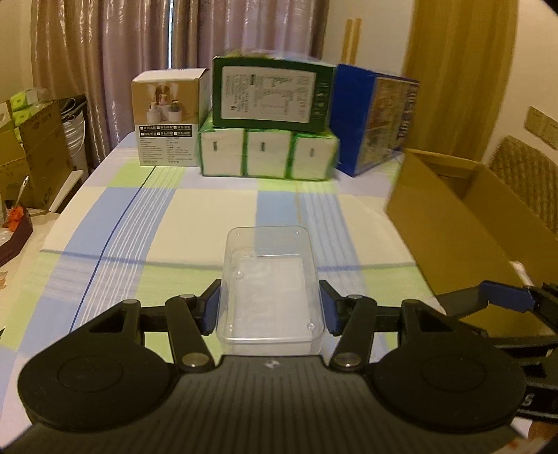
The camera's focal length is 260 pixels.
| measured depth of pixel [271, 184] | 48.2 centimetres |
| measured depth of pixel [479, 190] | 40.5 centimetres |
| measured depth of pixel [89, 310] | 24.2 centimetres |
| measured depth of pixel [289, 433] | 3.8 centimetres |
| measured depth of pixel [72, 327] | 21.8 centimetres |
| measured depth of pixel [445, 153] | 75.4 centimetres |
